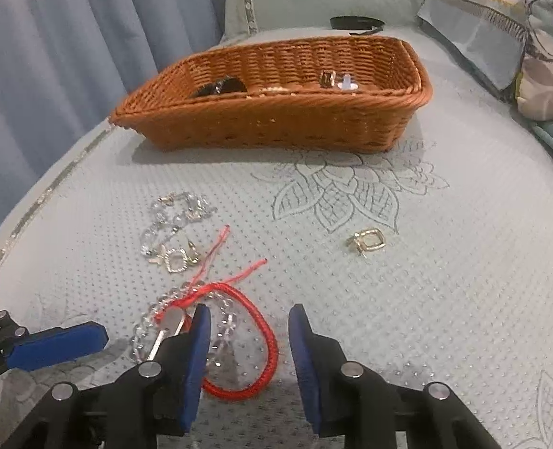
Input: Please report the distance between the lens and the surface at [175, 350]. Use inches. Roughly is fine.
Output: 3 in.
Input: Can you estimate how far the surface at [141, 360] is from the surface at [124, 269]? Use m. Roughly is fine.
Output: 0.07 m.
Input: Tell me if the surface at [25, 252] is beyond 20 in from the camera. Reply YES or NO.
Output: NO.
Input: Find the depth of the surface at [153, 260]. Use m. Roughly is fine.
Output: 0.18 m.
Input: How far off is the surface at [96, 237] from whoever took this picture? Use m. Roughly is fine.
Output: 0.21 m.
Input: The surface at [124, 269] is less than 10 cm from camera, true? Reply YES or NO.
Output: NO.
